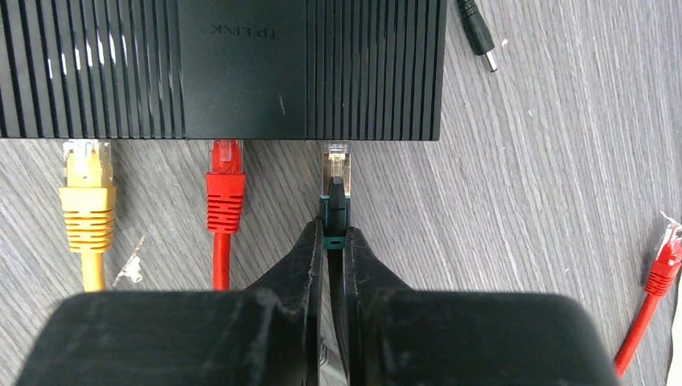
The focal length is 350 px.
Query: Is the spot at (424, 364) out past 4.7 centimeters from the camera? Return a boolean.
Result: False
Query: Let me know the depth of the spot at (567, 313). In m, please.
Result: 0.033 meters, roughly.
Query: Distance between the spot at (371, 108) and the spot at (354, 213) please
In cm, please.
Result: Roughly 5.1 centimeters.
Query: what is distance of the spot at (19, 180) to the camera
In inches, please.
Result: About 4.8 inches from the camera.
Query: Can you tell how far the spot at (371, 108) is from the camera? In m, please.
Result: It's roughly 0.122 meters from the lens.
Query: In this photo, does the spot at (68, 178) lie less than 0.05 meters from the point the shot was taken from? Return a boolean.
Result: False
